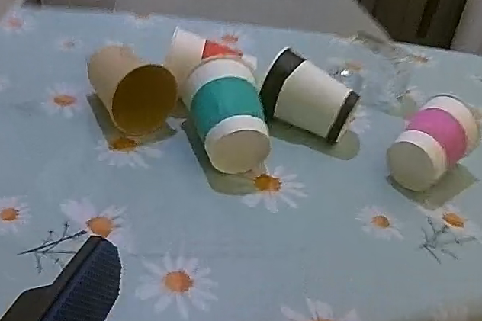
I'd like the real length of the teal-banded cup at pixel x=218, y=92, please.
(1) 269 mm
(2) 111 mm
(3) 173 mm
2
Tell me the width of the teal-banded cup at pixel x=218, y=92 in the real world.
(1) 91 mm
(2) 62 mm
2
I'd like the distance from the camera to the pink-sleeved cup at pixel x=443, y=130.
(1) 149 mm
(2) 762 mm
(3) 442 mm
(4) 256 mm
3
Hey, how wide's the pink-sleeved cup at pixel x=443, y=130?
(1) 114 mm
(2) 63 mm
2
